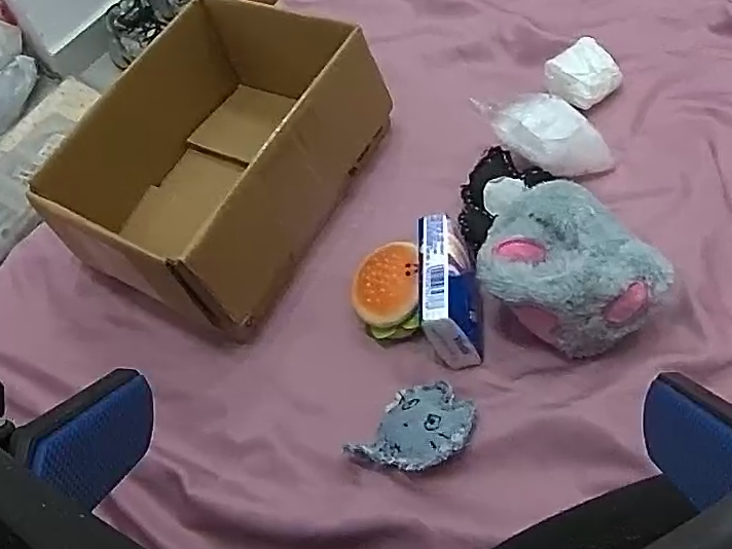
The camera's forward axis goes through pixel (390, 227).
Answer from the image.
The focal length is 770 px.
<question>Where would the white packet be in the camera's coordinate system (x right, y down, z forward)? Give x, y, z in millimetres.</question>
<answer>(126, -80, 497)</answer>
